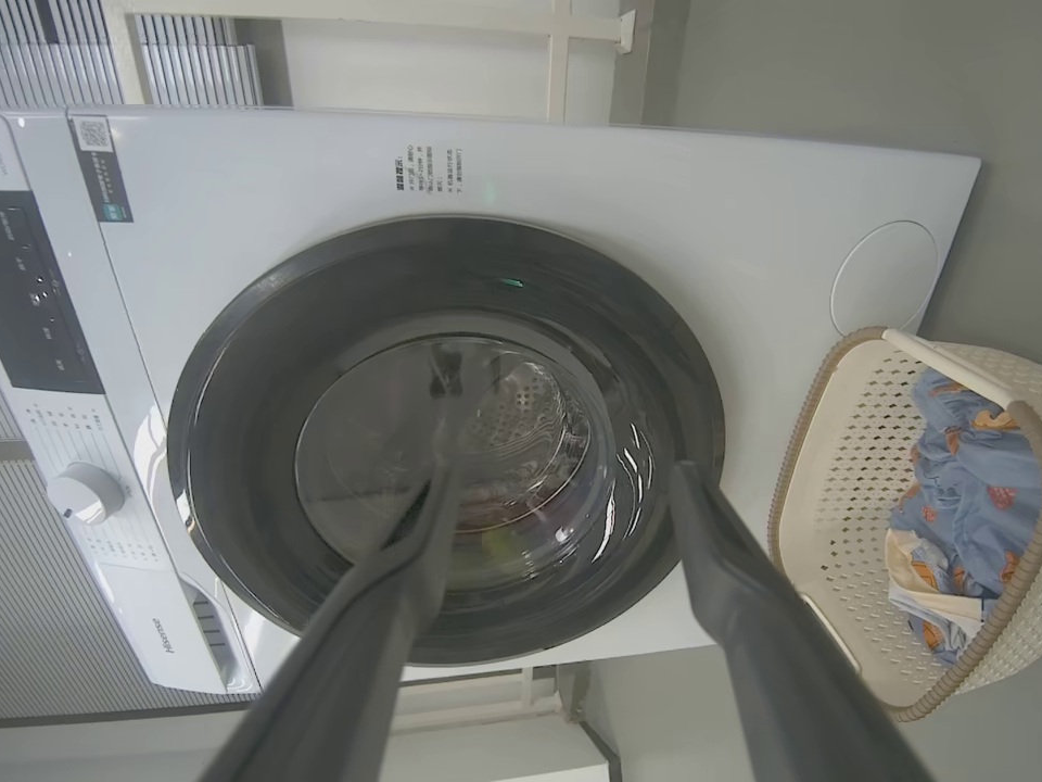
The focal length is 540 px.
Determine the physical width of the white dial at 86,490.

about 5.5 cm

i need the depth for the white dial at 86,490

about 43.5 cm

